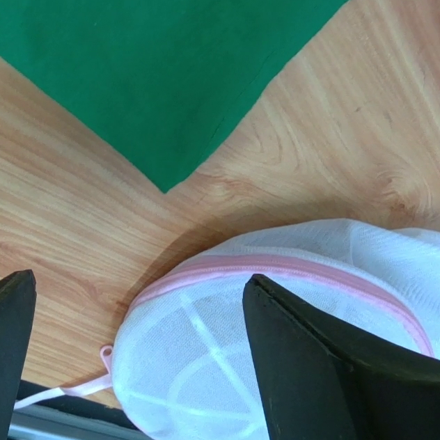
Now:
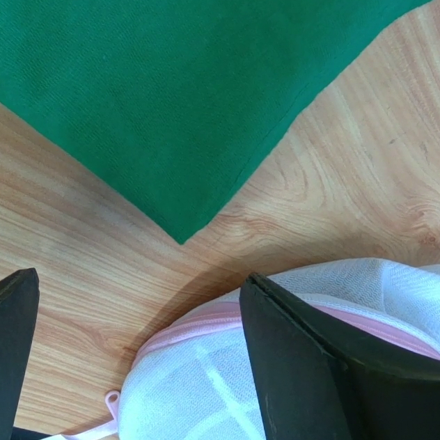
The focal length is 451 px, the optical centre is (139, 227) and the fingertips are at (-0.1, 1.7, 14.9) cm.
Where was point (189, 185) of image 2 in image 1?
[172, 144]
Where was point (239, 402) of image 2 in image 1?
[220, 347]
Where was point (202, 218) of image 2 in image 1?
[182, 172]
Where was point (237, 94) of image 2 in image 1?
[214, 60]
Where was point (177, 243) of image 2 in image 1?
[163, 201]
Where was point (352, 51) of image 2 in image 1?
[314, 24]
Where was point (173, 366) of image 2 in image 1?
[161, 315]
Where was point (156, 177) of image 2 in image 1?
[141, 132]
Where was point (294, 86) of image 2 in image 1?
[262, 52]
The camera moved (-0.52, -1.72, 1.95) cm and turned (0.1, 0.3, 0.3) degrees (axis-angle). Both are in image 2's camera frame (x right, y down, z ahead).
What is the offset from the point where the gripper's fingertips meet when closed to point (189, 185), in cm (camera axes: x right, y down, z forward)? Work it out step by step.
In image 1: (172, 144)
Lens distortion: small
Corrected for the turn = (172, 144) rotated by (-0.1, -0.3, -0.3) degrees = (169, 145)
Shift in y = 145 - 185 = -40 px
Pixels from centre = 145 - 227 = -82 px
Depth = (focal length * move down - pixels from centre * move ahead) / shift = (451 * (-1.72) - (-82) * 1.95) / (-40) = (-775.72 - (-159.9)) / (-40) = -615.82 / (-40) = 15.4 cm
Right of the camera = (x - centre x) * depth / focal length = (189 - 139) * 15.4 / 451 = 1.7 cm
Down from the camera = (y - centre y) * depth / focal length = (185 - 227) * 15.4 / 451 = -1.4 cm
From the fingertips = (right, down, depth) - fingertips = (1.7, -1.4, 15.4) - (-0.1, 1.7, 14.9) = (1.8, -3.1, 0.5) cm
Would the fingertips close on that exact spot? no
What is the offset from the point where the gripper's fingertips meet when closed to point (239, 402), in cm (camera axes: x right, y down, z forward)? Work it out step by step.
In image 1: (220, 347)
Lens distortion: small
Corrected for the turn = (220, 347) rotated by (-0.1, -0.3, -0.3) degrees = (218, 347)
Shift in y = 347 - 402 = -55 px
Pixels from centre = 347 - 227 = 120 px
Depth = (focal length * move down - pixels from centre * move ahead) / shift = (451 * (-1.72) - 120 * 1.95) / (-55) = (-775.72 - 234) / (-55) = -1009.72 / (-55) = 18.4 cm
Right of the camera = (x - centre x) * depth / focal length = (239 - 139) * 18.4 / 451 = 4.1 cm
Down from the camera = (y - centre y) * depth / focal length = (402 - 227) * 18.4 / 451 = 7.1 cm
From the fingertips = (right, down, depth) - fingertips = (4.1, 7.1, 18.4) - (-0.1, 1.7, 14.9) = (4.2, 5.4, 3.5) cm
Would the fingertips close on that exact spot? no
